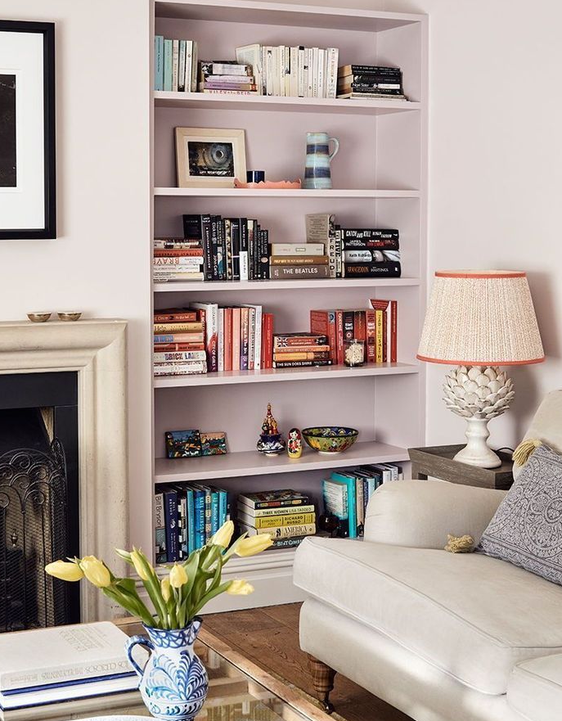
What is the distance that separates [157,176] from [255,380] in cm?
88

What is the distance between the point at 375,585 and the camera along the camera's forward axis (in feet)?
8.92

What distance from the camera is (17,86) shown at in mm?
3552

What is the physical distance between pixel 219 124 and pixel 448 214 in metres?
0.98

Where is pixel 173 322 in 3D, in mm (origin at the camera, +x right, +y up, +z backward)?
(-407, 146, -4073)

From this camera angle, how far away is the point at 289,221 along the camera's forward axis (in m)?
4.47

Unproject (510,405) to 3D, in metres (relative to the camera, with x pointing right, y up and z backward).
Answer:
(0.84, -0.17, -3.95)

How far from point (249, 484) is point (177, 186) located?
49.6 inches

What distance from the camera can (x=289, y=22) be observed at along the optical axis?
4301 mm

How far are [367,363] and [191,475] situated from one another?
0.94m

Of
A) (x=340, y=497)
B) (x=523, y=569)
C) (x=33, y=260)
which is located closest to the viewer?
(x=523, y=569)

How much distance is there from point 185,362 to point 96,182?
775mm

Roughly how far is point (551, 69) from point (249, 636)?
2220mm

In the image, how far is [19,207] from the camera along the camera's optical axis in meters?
3.59

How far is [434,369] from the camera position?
4353 millimetres

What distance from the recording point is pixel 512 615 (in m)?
2.46

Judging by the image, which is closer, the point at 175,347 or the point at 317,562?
the point at 317,562

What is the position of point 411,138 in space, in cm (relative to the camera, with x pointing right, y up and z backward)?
(53, 90, -437)

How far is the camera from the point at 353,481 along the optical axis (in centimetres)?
436

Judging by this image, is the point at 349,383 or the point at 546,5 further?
the point at 349,383

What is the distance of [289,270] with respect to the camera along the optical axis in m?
4.22

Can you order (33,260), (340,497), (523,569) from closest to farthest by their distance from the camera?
(523,569), (33,260), (340,497)

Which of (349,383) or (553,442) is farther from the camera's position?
(349,383)
